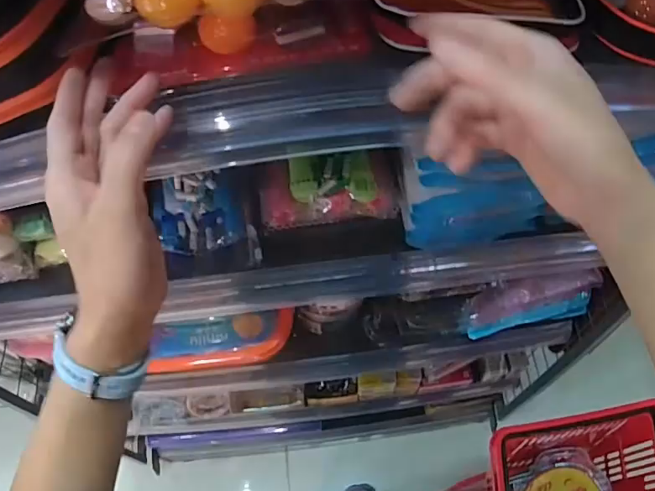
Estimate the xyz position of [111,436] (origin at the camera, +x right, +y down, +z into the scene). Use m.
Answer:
(-0.135, 0.121, 0.290)

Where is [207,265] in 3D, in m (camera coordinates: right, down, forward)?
(-0.124, 0.020, 0.527)

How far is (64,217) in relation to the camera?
9.41 inches

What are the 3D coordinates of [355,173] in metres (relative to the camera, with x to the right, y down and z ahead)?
(0.029, -0.073, 0.523)

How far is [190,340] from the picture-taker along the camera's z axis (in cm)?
67.5

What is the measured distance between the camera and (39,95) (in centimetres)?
30.9

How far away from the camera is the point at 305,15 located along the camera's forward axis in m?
0.333

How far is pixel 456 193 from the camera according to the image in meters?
0.468

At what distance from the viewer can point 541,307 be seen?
2.423 feet

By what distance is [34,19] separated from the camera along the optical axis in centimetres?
27.2

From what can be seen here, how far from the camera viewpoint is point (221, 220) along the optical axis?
22.04 inches

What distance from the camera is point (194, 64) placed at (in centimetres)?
33.8
